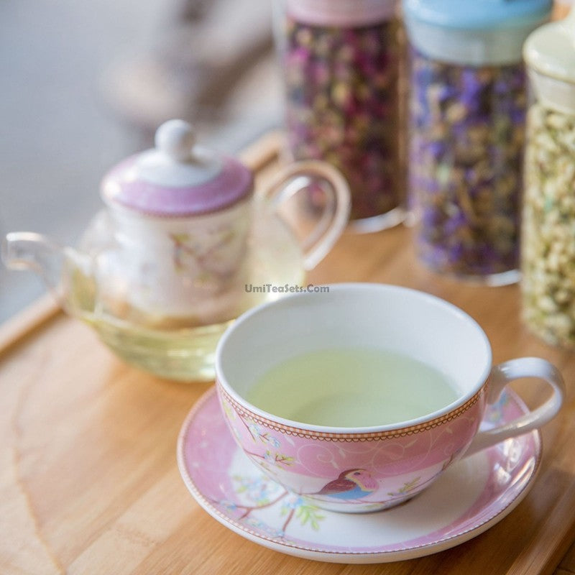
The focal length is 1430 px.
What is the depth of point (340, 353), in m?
0.565
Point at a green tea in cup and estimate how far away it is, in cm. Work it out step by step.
Position in the image: (351, 387)
Edges: (249, 390), (455, 387)
Span in the image = √((455 − 249)² + (390 − 387)²) = 206 px
Physical span ≈ 7.9 cm
Depth = focal length × physical span / span in the image = 1430 × 7.9 / 206 = 54.8 cm
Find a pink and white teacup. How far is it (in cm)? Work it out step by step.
Position in the image: (383, 445)
Edges: (219, 393), (564, 393)
Span in the image = 564 − 219 = 345 px
Physical span ≈ 12.3 cm
Depth = focal length × physical span / span in the image = 1430 × 12.3 / 345 = 51.0 cm
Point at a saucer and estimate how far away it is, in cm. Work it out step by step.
Position in the image: (356, 532)
Edges: (189, 489), (522, 497)
Span in the image = √((522 − 189)² + (497 − 489)²) = 333 px
Physical span ≈ 12.1 cm
Depth = focal length × physical span / span in the image = 1430 × 12.1 / 333 = 52.0 cm
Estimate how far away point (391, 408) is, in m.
0.541
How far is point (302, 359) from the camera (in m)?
0.563
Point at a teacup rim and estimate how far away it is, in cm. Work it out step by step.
Position in the image: (359, 430)
Edges: (217, 368), (489, 374)
Span in the image = √((489 − 217)² + (374 − 368)²) = 272 px
Physical span ≈ 9.2 cm
Depth = focal length × physical span / span in the image = 1430 × 9.2 / 272 = 48.4 cm
